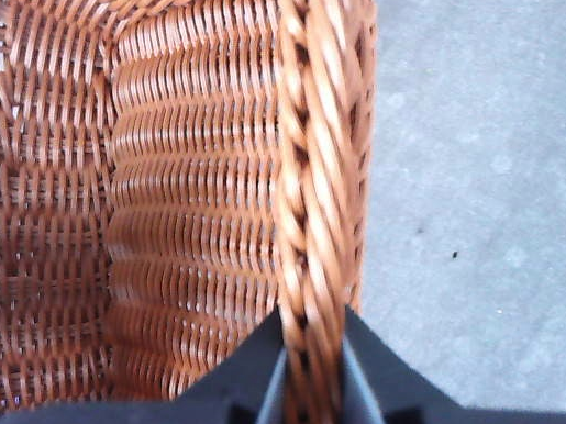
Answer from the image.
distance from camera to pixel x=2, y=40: 21.6 cm.
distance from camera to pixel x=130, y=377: 22.7 cm.
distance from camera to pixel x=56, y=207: 23.6 cm.
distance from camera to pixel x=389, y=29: 31.7 cm.
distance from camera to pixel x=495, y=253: 27.9 cm.
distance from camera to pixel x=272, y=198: 18.0 cm.
